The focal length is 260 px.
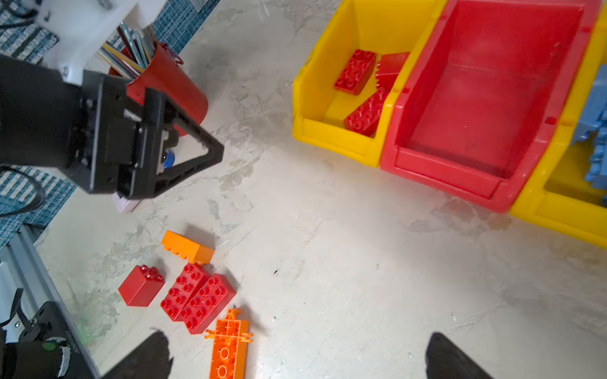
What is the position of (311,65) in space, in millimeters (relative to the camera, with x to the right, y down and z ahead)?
(9, -139, 325)

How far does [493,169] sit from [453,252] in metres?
0.095

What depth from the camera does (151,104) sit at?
0.537 ft

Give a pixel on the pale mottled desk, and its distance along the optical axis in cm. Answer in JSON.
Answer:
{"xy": [373, 256], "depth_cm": 28.9}

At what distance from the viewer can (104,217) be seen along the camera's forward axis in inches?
17.78

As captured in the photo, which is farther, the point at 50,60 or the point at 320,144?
the point at 320,144

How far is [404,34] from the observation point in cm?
34.4

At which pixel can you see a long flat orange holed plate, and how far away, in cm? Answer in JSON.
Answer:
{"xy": [225, 372], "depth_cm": 27.1}

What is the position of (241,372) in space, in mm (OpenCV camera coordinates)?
(-68, 188, 275)

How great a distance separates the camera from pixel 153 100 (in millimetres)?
163

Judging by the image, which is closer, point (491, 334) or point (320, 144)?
point (491, 334)

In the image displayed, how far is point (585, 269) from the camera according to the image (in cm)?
23.1

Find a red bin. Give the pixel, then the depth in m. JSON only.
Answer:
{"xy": [449, 175], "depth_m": 0.260}

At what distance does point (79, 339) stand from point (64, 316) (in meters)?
0.058

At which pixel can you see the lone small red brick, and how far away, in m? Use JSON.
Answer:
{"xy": [141, 284], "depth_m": 0.335}

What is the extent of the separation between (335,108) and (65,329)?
511 mm

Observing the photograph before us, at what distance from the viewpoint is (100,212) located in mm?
461

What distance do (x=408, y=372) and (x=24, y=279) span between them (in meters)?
0.649

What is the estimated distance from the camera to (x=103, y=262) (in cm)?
41.2

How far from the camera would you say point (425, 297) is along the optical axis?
0.259 m

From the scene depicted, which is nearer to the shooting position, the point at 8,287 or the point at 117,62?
the point at 117,62
